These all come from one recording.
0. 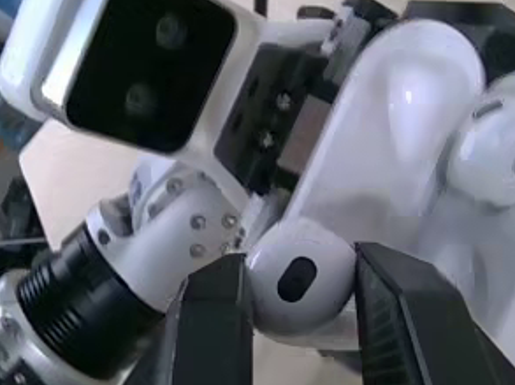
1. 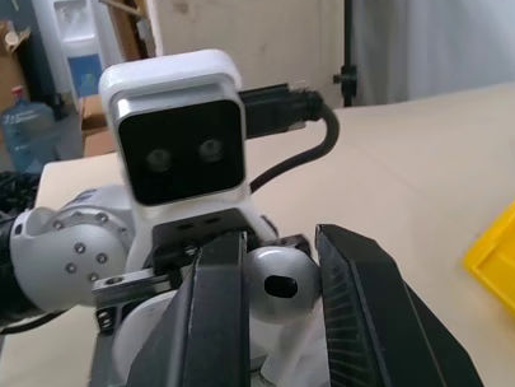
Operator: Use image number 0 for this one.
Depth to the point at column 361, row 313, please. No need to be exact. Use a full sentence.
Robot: The range from the camera to the point at column 361, row 313 is 9 centimeters.
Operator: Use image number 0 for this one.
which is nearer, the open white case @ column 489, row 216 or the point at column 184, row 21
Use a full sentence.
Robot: Between the point at column 184, row 21 and the open white case @ column 489, row 216, the nearer to the camera turns out to be the open white case @ column 489, row 216.
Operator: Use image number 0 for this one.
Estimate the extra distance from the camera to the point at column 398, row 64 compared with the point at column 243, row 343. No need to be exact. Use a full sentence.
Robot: From the viewpoint, the point at column 398, row 64 is farther than the point at column 243, row 343 by approximately 5 centimeters.
